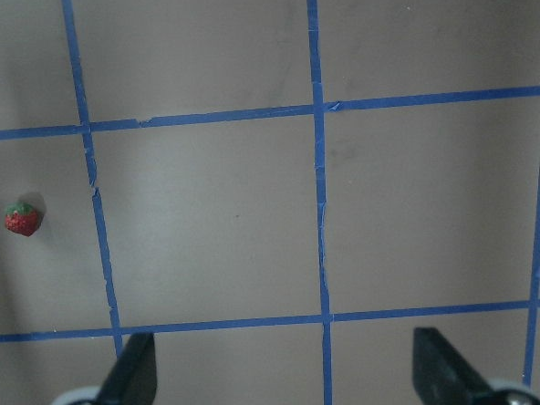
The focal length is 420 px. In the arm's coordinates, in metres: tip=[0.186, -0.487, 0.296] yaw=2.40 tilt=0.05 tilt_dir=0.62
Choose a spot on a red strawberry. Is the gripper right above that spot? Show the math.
Red strawberry: pixel (22, 218)
Going straight down, the gripper lands at: (265, 199)
Offset right in the picture ≈ -0.254 m
Offset up in the picture ≈ -0.009 m
Picture right, in the arm's axes = (cos(yaw), sin(yaw)) = (cos(2.40), sin(2.40)) = (-0.737, 0.675)
Picture up, in the arm's axes = (-sin(yaw), cos(yaw)) = (-0.675, -0.737)
Move = offset right × picture right + offset up × picture up = -0.254 × (-0.737, 0.675) + (-0.009) × (-0.675, -0.737) = (0.193, -0.165) m
Goal = tip + move = (0.186, -0.487) + (0.193, -0.165) = (0.379, -0.652) m
Length of the move = √(0.193² + (-0.165)²) = 0.254 m
Lined up (within 0.02 m)? 0.254 ≥ 0.02, so no
